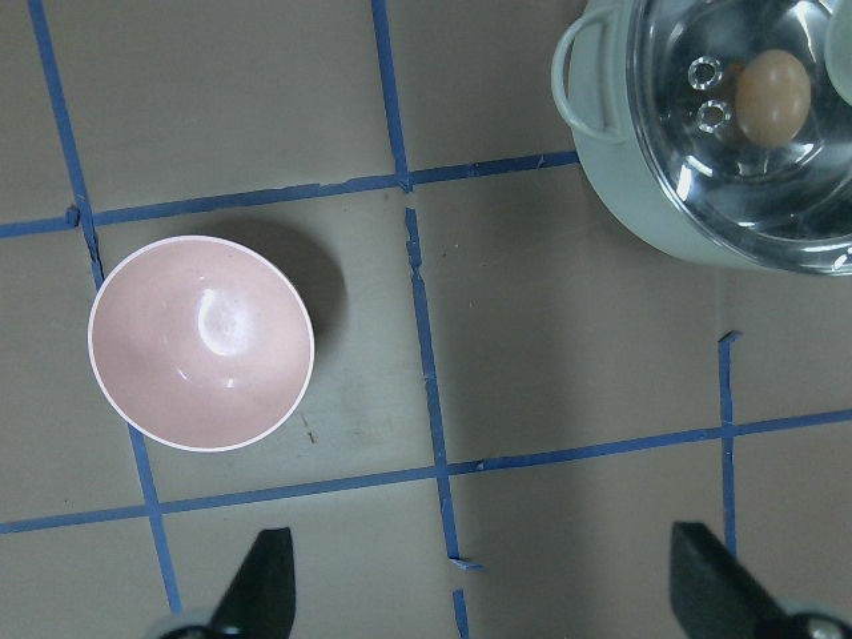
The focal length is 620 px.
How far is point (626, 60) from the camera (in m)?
0.327
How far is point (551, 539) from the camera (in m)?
0.526
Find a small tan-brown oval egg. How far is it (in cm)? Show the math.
Position in the image: (774, 85)
Edges: (772, 49), (772, 147)
Span in the image = 147 - 49 = 98 px
True span: about 6.0 cm
Depth = focal length * true span / span in the image = 620 * 6.0 / 98 = 38.0 cm
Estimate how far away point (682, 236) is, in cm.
37.6
